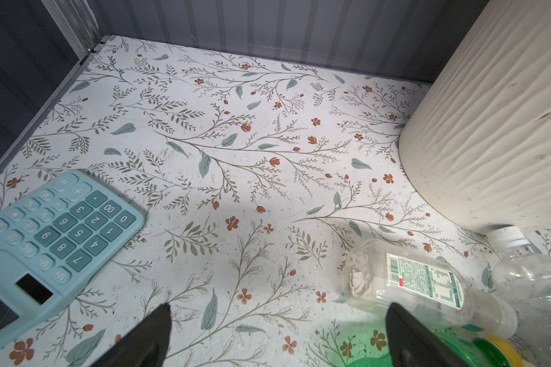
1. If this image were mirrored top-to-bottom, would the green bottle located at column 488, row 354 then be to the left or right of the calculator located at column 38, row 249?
Right
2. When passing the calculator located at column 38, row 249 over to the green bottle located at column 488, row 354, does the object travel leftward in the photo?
No
